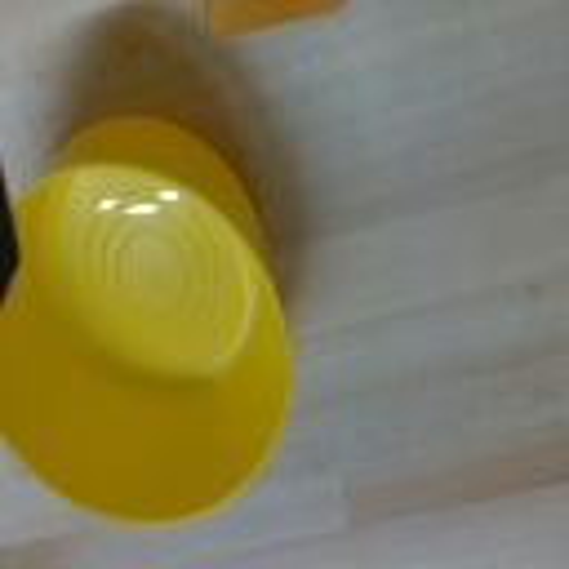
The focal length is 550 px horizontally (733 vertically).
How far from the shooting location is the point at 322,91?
200 millimetres

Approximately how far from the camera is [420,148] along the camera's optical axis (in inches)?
8.35

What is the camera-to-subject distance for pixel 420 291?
24.1 cm

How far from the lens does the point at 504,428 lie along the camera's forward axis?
10.99 inches

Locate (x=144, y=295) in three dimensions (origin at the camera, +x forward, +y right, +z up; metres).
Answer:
(0.234, -0.060, -0.004)

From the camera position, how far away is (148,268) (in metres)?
0.228

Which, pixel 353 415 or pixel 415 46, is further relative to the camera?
pixel 353 415

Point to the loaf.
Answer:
(273, 15)

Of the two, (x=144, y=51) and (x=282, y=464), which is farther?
(x=282, y=464)

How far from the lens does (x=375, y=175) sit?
8.51 inches

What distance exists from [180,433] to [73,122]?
0.106m

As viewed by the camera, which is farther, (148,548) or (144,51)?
(148,548)

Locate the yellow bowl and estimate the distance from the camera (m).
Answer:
[144,313], 0.237 m

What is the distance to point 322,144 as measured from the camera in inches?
8.24

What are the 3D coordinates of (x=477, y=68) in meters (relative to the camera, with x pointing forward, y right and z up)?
(0.200, 0.070, 0.058)

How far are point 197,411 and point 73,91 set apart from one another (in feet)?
0.366

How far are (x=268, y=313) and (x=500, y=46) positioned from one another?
0.113 m

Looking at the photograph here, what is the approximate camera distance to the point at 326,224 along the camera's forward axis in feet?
0.737

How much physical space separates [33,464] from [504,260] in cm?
20.1
